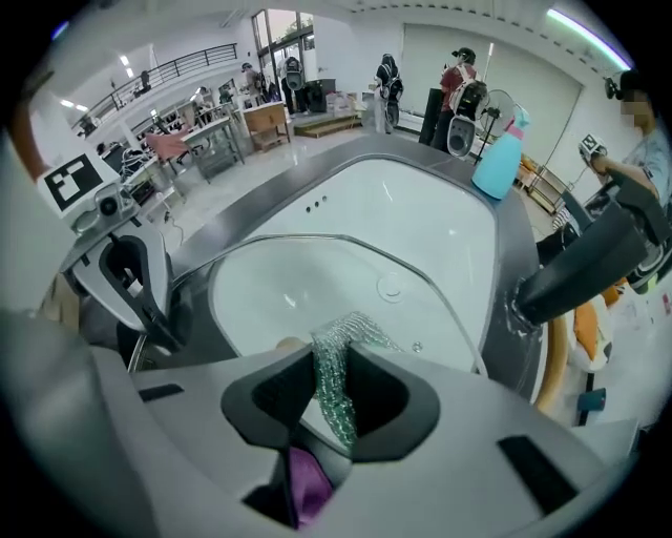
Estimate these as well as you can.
(1) Compared to the white sink at <420, 200>, how much farther from the lens is the point at <375, 138>?
Solution: 3.2 inches
(2) I need to know which of the point at <418, 324> and the point at <417, 150> is farther from the camera.
Solution: the point at <417, 150>
(3) Estimate the camera's range to the point at <386, 318>.
Solution: 10.8 inches
(4) What's the distance to the point at <362, 271> from the camera position?
Solution: 12.5 inches
(5) Distance from camera to the point at <377, 303>: does it exceed 5.2 inches? Yes or no?
Solution: yes
(6) How far into the scene is the point at <242, 270>, counting from the camera?
Solution: 7.5 inches
